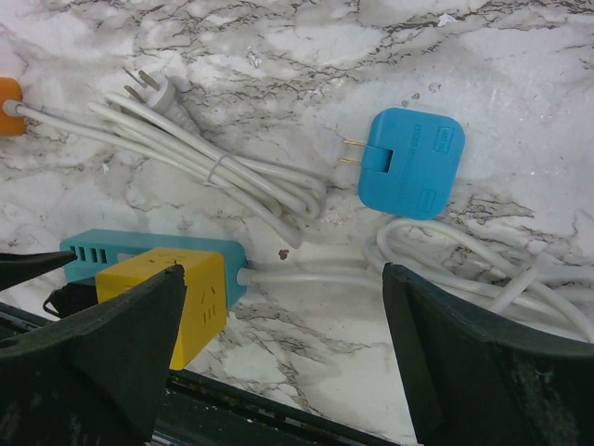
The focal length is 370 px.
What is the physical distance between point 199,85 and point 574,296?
294 millimetres

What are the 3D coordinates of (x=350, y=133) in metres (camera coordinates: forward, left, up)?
(0.246, -0.034, 0.062)

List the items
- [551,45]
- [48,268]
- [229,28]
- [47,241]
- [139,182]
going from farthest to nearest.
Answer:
[47,241] → [139,182] → [229,28] → [48,268] → [551,45]

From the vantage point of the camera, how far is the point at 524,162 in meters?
0.220

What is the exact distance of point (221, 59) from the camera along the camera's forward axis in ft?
0.844

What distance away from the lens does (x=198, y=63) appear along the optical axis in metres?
0.263

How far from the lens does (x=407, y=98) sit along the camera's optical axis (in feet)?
0.754

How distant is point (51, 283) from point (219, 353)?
19.3 cm

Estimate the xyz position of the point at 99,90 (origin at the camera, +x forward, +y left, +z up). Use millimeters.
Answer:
(292, 162, 109)

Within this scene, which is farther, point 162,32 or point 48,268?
point 162,32

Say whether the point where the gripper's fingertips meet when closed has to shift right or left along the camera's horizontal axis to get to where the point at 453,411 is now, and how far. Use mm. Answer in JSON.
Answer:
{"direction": "right", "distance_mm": 41}

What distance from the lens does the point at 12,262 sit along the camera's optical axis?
0.197 metres

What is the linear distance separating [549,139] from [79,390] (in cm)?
25.4

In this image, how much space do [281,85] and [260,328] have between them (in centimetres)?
19.3

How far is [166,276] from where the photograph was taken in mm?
129

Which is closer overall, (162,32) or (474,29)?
(474,29)

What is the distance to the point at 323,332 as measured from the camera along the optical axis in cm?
29.1

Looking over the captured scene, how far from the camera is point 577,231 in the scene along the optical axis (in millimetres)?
222

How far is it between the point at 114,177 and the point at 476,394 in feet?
1.034

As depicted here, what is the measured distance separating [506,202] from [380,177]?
0.268ft

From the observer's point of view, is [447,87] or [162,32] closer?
[447,87]

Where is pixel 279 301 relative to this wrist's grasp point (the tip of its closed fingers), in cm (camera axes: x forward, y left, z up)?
(14.6, 1.0, -4.2)

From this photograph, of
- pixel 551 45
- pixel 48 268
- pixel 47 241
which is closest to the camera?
pixel 551 45

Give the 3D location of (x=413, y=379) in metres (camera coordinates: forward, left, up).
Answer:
(0.112, -0.035, -0.048)

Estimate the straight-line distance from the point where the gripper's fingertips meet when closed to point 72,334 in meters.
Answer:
0.083

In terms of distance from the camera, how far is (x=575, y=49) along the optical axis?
20.0 centimetres

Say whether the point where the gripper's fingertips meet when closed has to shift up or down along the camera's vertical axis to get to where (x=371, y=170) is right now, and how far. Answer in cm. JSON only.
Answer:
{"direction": "up", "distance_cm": 5.4}
